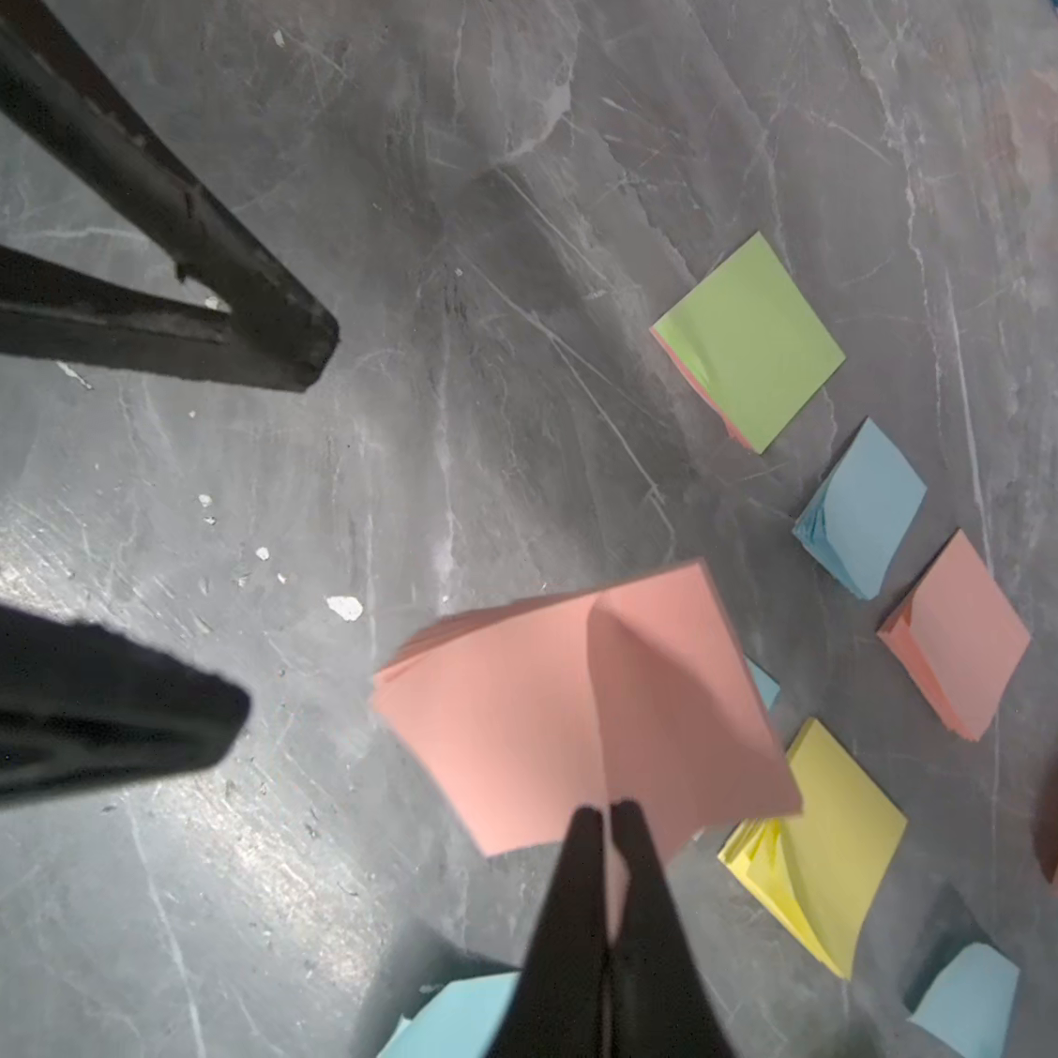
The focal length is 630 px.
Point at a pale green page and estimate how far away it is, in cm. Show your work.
Location: (745, 333)
Edges: (704, 280), (807, 401)
Apparent span = √((807 − 704)² + (401 − 280)²) = 159 px
Actual span ≈ 7.5 cm
Depth = focal length × actual span / apparent span = 630 × 7.5 / 159 = 29.7 cm
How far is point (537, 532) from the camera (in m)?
0.28
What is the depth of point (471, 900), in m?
0.26
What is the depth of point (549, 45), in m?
0.29
